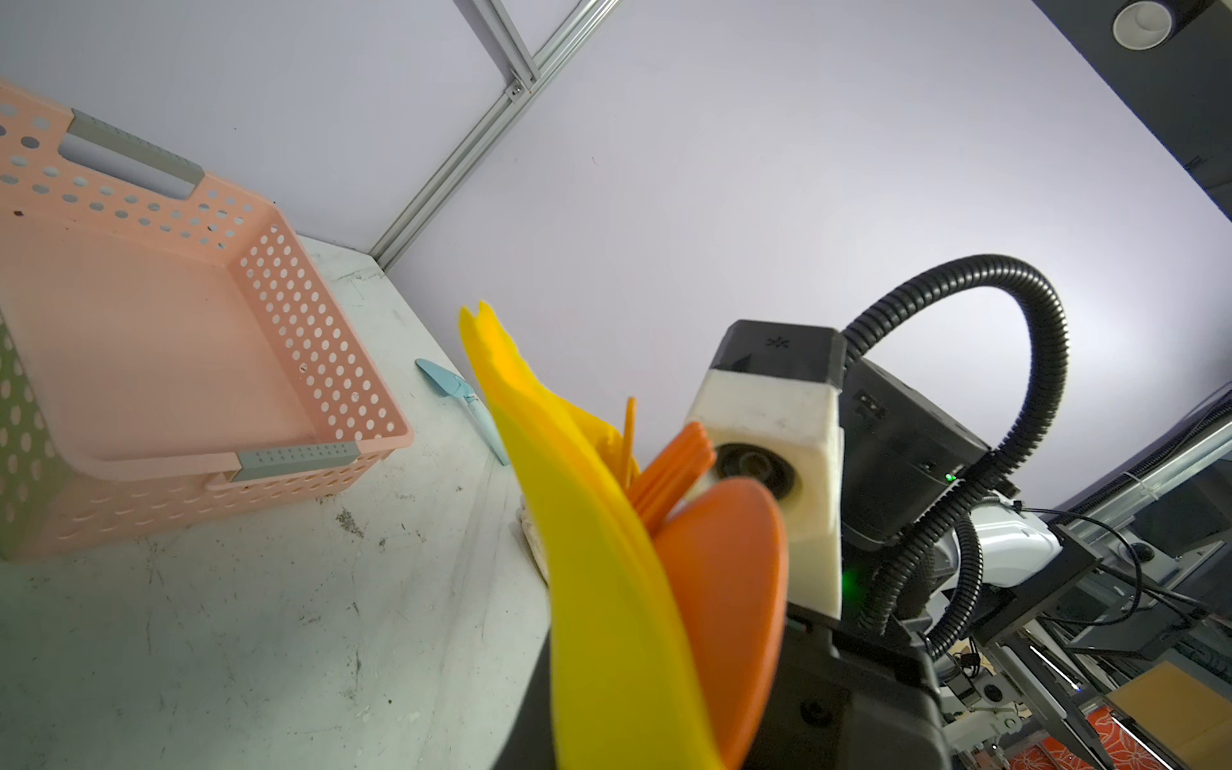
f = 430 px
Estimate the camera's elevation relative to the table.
0.306 metres.
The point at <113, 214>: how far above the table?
0.023 metres.
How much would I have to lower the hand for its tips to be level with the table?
0.255 metres.
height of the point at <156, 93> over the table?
0.080 metres.
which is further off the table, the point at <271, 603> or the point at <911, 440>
The point at <911, 440>.
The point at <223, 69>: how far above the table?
0.131 metres.
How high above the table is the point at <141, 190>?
0.051 metres.
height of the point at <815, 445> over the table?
0.313 metres.
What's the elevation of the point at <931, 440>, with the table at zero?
0.351 metres.
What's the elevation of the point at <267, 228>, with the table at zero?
0.064 metres.
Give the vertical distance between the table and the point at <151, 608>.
0.000 metres.
